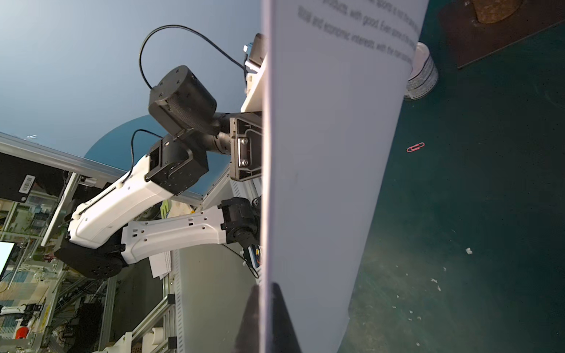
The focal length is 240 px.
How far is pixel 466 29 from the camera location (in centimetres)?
46.0

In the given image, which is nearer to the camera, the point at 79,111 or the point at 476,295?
the point at 476,295

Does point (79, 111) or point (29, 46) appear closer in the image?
point (29, 46)

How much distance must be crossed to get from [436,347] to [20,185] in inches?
42.52

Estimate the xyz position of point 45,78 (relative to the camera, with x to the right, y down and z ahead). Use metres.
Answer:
(-0.541, -0.207, 0.497)

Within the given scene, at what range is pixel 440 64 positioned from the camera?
1.559 feet

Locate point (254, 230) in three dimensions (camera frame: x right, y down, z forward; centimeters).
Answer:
(-6.2, 10.5, 52.2)

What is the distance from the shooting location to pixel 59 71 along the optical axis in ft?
1.64

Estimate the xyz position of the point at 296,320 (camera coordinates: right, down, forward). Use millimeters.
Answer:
(5, 55, 106)

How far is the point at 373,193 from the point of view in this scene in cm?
12.9

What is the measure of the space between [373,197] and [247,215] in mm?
411

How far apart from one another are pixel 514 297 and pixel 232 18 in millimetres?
675

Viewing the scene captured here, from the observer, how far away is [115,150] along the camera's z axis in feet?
2.20

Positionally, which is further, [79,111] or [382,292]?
[79,111]

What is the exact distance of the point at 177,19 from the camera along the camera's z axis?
52.1 cm

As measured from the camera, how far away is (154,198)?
0.38 m

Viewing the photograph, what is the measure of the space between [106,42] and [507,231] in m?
0.78

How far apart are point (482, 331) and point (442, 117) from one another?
0.970 feet

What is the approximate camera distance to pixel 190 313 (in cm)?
76.5

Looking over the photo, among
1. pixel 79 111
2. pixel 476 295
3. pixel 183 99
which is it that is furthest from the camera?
pixel 79 111

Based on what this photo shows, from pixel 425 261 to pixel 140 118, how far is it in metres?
0.71

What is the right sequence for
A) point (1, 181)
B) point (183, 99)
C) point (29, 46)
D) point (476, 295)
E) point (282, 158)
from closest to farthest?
point (282, 158) → point (183, 99) → point (476, 295) → point (29, 46) → point (1, 181)

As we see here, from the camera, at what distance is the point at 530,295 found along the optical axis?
0.33m
